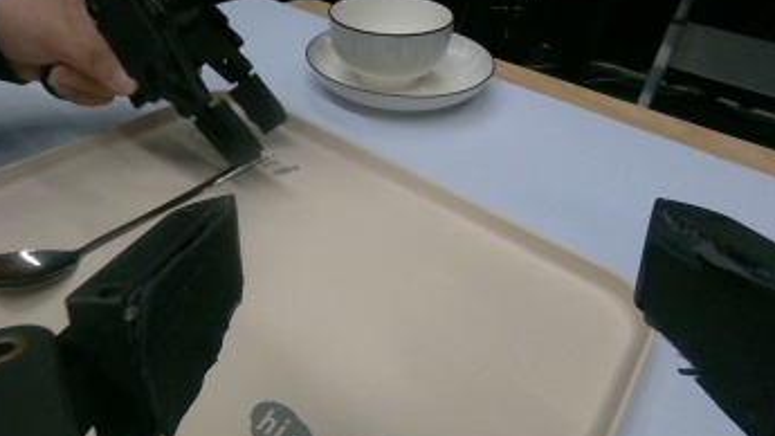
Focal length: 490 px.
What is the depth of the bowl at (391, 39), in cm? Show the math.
Physical span ≈ 9.9 cm
Edges: (333, 41), (448, 41)
Span in pixels = 448 - 333 = 115 px
Depth = focal length × physical span / span in pixels = 490 × 9.9 / 115 = 42.2 cm
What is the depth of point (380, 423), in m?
0.213
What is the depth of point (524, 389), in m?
0.231
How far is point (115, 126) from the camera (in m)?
0.367
